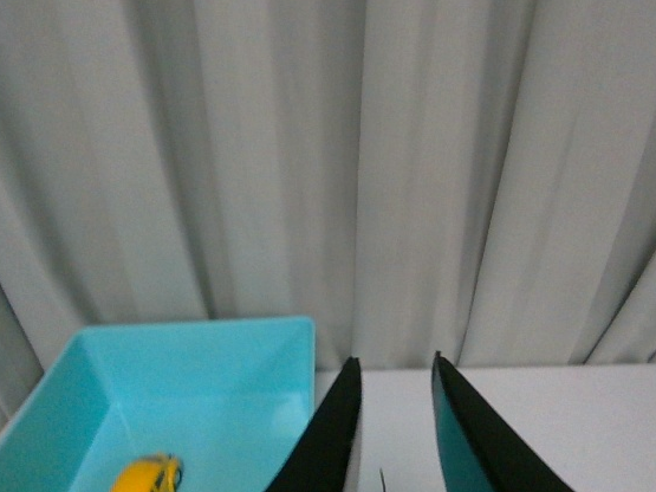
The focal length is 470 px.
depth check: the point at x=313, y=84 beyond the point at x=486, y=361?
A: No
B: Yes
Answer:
A: No
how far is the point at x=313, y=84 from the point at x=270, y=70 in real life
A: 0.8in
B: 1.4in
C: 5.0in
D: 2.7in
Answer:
B: 1.4in
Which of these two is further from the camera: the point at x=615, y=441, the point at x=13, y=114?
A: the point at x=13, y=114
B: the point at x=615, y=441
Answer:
B: the point at x=615, y=441
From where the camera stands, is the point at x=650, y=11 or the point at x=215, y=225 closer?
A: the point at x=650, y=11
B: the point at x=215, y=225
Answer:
A: the point at x=650, y=11
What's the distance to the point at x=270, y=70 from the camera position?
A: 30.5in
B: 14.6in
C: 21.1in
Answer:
B: 14.6in
